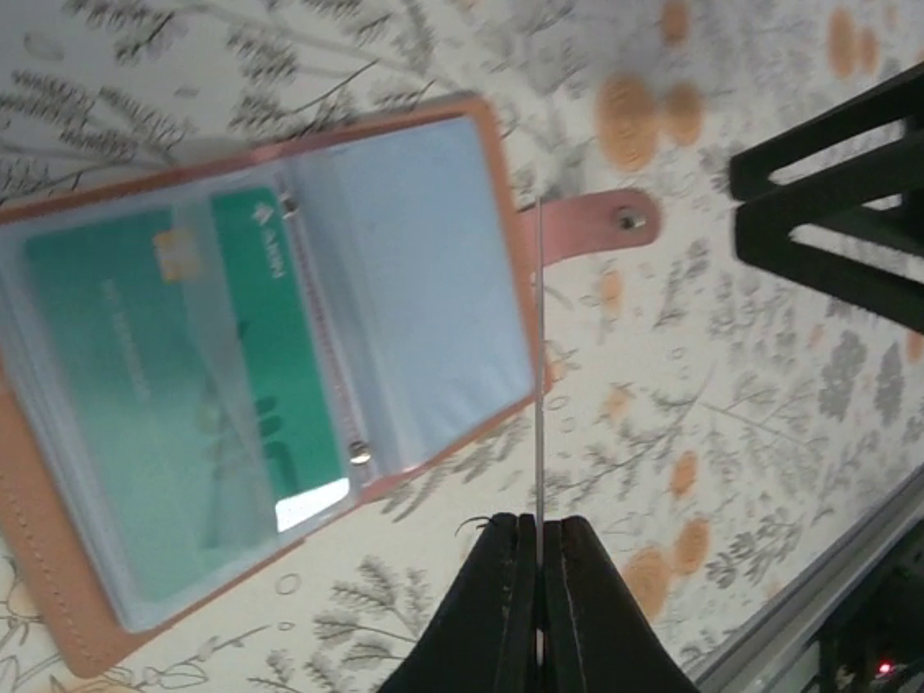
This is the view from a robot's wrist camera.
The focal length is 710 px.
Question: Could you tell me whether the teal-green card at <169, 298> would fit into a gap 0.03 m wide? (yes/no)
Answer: No

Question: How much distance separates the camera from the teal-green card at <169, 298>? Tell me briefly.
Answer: The depth of the teal-green card at <169, 298> is 15.7 cm.

